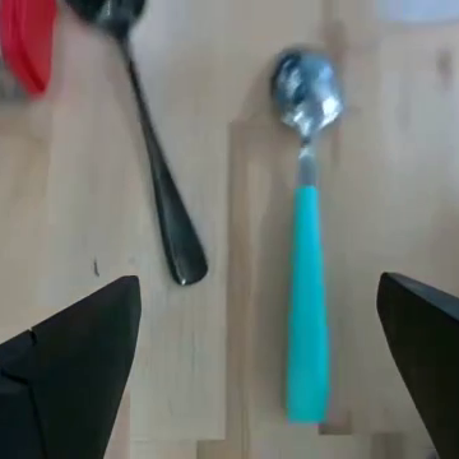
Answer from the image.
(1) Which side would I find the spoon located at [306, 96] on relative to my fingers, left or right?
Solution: right
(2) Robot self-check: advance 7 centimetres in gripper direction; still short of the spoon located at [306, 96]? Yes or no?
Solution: yes
